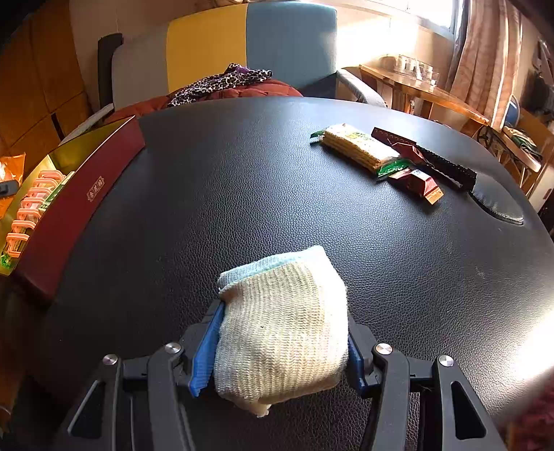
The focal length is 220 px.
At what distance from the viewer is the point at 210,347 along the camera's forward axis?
8.1 cm

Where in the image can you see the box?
(78, 206)

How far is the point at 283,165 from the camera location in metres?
0.228

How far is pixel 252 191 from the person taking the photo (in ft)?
0.657

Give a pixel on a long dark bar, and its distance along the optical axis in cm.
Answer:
(430, 158), 23.0 cm

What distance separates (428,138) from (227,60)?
2.784ft

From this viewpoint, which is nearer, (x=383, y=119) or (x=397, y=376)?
(x=397, y=376)

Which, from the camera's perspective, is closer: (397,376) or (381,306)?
(397,376)

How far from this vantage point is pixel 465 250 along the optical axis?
5.98 inches

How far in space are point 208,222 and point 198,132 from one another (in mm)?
199

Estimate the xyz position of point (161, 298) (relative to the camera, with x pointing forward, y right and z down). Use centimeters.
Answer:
(13.0, -7.8, 4.7)

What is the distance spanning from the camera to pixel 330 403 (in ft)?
0.286

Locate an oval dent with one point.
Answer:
(499, 202)

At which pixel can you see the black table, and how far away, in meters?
(241, 194), 0.198 meters

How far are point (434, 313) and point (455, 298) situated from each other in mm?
28

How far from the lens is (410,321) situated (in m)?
0.115

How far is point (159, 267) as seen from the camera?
14.6cm

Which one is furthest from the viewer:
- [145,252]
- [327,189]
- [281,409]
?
[327,189]

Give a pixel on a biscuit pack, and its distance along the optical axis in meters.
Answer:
(357, 147), 0.228 meters

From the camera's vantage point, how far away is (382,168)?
0.708 ft

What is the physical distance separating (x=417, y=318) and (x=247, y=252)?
127mm

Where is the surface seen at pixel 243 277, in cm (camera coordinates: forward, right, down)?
(10.6, -1.6, 2.5)

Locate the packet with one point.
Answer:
[1,172]
